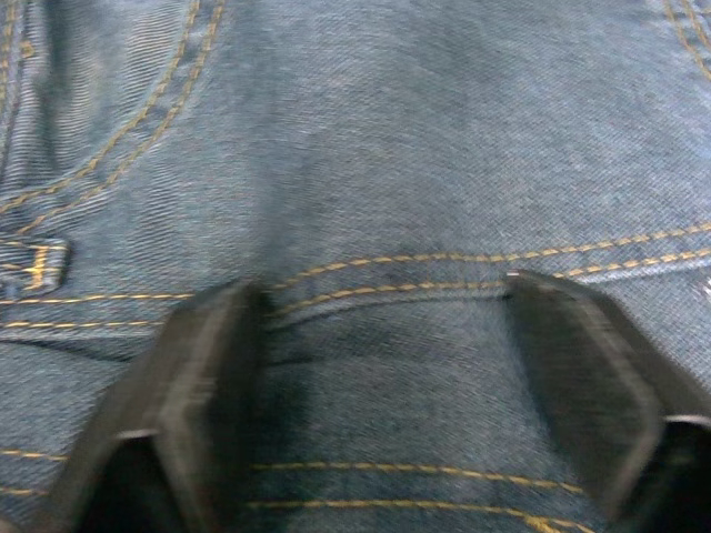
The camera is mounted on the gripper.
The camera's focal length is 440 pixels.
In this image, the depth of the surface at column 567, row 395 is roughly 7 cm.
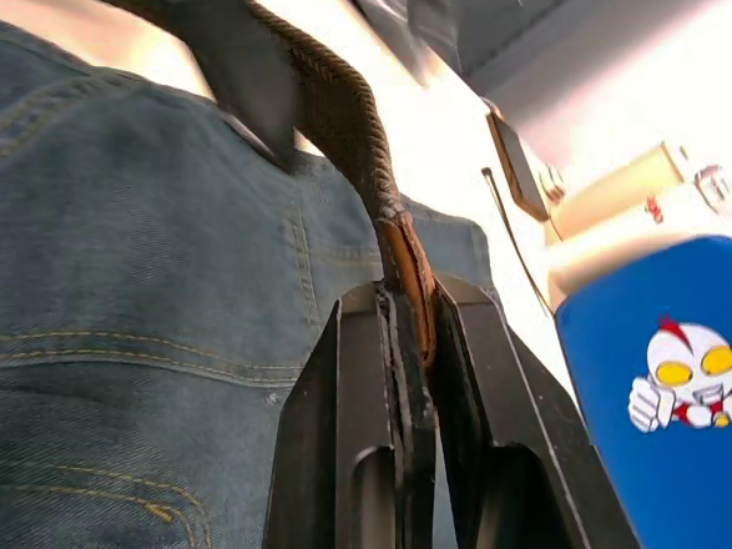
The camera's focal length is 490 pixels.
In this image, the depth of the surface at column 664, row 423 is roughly 42 cm.
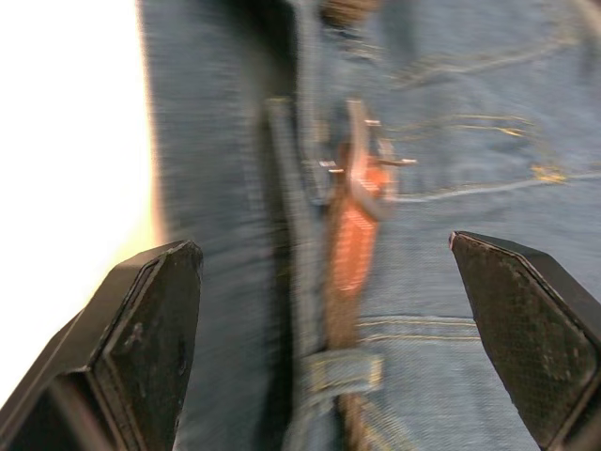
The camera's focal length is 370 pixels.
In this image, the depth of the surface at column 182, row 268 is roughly 9 cm.
